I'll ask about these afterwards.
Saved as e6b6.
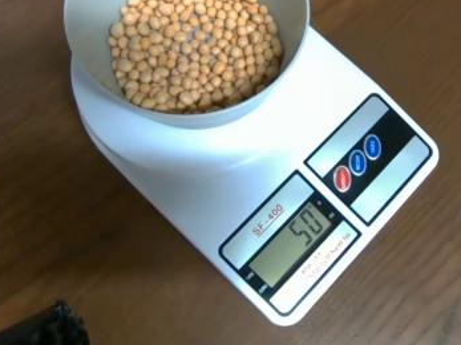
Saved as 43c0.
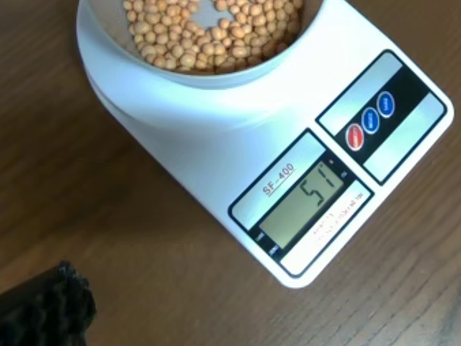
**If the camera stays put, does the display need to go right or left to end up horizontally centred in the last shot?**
left

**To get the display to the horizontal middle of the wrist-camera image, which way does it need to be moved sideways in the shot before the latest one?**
left

